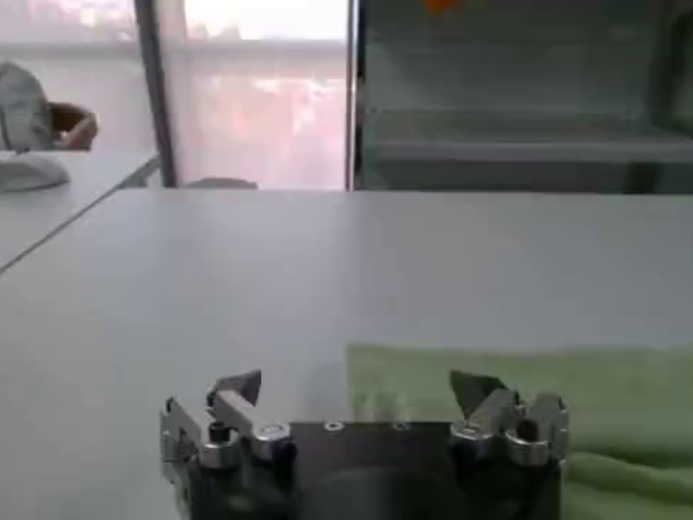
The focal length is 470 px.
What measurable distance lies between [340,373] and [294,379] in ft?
0.099

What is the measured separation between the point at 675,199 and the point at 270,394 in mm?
610

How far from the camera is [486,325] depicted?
35.5 centimetres

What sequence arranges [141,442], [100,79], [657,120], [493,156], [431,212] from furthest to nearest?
1. [100,79]
2. [657,120]
3. [493,156]
4. [431,212]
5. [141,442]

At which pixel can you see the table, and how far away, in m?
(301, 267), 0.431 m

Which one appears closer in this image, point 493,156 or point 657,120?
point 493,156

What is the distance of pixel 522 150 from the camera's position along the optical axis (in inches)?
44.90

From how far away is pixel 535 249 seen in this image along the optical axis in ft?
1.570

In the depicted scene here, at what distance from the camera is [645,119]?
4.776ft

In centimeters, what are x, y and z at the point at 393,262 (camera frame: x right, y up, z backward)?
(4.4, -0.2, -44.6)

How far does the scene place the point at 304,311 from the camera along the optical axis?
367 mm

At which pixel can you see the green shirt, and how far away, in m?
[625,409], 0.280 m

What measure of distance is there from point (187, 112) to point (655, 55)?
1519 mm

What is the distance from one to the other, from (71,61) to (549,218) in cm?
174.2

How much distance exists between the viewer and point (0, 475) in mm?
225

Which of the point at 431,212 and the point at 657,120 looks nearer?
the point at 431,212

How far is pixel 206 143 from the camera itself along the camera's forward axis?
1.725 meters

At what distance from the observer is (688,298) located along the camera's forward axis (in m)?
0.396

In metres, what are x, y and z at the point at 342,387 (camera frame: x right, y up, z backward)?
(-0.003, -0.080, -0.291)
